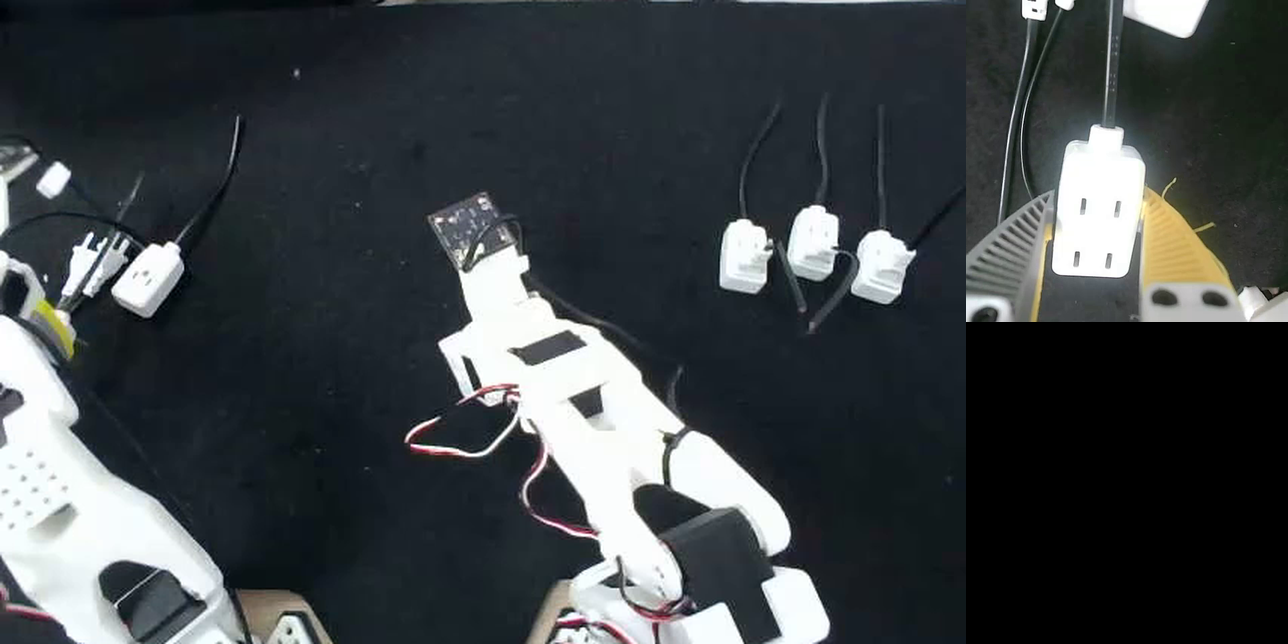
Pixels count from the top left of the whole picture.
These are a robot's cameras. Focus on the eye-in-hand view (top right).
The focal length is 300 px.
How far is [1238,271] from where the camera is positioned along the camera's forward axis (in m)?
0.226

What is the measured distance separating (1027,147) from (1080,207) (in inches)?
2.24

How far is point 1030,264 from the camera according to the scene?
0.088 metres

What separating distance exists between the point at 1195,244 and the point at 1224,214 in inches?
4.11

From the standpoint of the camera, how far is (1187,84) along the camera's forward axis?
14.8 cm

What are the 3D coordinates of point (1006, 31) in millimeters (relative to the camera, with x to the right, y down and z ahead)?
(-50, -54, 123)

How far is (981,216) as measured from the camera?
0.167 meters

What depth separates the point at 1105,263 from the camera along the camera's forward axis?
12.3 centimetres

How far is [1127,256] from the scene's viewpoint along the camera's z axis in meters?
0.123

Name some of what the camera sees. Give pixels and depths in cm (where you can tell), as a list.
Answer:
- black cord (1111, 67)
- white outlet socket block (1098, 225): 11.5 cm

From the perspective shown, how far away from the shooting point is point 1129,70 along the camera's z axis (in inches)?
5.49

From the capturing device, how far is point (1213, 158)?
17.3 centimetres

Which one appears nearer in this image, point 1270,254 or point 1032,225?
point 1032,225

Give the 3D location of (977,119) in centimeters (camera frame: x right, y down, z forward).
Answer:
(-7.1, -2.0, 13.9)

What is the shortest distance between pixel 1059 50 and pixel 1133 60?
3.3 cm

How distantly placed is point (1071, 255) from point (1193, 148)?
0.086 meters

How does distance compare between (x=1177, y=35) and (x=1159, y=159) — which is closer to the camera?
(x=1177, y=35)

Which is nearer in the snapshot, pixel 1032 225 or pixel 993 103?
pixel 1032 225
